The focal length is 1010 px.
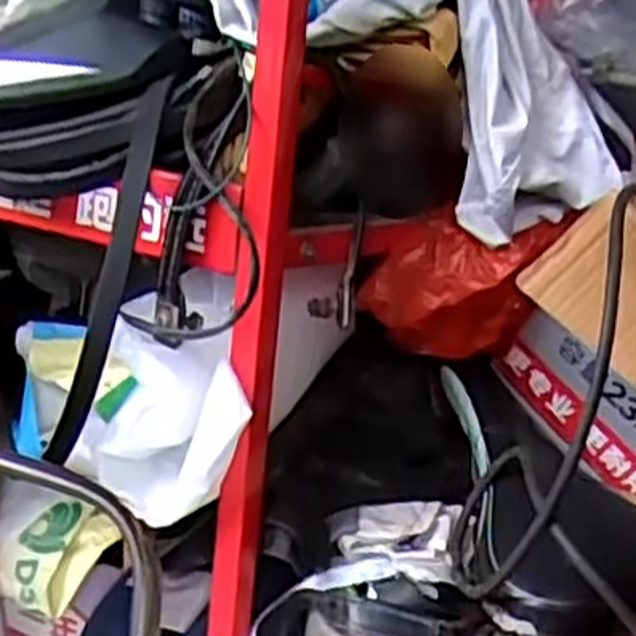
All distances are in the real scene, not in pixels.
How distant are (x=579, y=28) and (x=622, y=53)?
4.2cm

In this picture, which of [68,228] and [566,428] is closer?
[68,228]

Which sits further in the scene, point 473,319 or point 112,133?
point 473,319

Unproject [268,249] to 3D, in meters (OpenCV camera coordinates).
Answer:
(-0.028, -0.039, 0.589)

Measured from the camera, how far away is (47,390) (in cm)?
70.0

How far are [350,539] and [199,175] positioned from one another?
259mm

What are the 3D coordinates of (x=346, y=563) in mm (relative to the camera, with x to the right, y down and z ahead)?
(19, 163, 663)

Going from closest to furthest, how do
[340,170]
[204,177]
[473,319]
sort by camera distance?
[204,177]
[340,170]
[473,319]

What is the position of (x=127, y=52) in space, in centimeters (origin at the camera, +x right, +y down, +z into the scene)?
(-11.3, -15.9, 62.2)

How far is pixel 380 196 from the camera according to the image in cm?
69.1

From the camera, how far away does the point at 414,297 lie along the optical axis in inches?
27.30

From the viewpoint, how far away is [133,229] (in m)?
0.614

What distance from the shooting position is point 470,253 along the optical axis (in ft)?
2.278

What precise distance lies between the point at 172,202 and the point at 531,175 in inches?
8.76

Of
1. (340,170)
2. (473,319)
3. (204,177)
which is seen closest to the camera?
(204,177)

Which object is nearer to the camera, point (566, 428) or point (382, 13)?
point (382, 13)

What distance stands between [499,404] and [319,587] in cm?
19.5

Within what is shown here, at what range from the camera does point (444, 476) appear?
29.12 inches

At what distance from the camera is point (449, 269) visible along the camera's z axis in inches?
27.27

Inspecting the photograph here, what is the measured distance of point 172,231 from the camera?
60.3 cm

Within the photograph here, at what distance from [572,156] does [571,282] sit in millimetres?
101

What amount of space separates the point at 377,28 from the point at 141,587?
344mm

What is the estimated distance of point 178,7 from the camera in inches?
24.74
